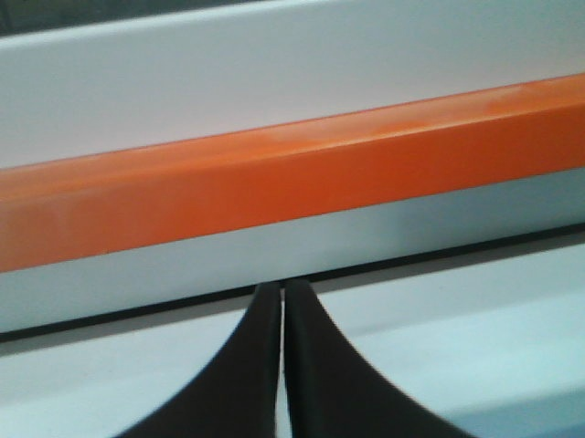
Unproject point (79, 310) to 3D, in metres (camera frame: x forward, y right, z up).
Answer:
(0.169, -0.075, -0.041)

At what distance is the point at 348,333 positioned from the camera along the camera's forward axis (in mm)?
157

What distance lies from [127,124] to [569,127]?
0.137 m

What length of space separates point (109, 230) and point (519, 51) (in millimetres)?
142

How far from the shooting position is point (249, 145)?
0.139m

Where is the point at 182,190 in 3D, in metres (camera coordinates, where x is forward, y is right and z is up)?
(0.130, -0.029, 0.003)

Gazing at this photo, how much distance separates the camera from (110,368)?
0.154 metres

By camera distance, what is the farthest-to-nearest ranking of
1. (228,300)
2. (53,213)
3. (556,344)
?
(228,300) → (556,344) → (53,213)

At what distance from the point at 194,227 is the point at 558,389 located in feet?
0.392

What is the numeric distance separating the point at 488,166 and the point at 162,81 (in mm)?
104

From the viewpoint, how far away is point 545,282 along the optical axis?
0.167m

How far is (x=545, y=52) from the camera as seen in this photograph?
15.1 cm

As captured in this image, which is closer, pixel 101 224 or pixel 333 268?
pixel 101 224

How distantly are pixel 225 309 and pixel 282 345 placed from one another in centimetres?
7.3

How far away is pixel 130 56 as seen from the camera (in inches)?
5.16

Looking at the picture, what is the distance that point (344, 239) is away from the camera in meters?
0.172

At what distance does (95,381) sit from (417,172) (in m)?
0.124

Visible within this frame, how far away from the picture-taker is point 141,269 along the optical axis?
0.163m

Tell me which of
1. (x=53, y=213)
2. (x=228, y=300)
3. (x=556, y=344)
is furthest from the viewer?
(x=228, y=300)

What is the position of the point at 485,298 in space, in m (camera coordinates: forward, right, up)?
(0.163, 0.073, -0.035)

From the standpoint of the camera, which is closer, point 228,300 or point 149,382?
point 149,382

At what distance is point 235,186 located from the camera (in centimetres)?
13.2

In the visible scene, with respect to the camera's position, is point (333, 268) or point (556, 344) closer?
point (556, 344)
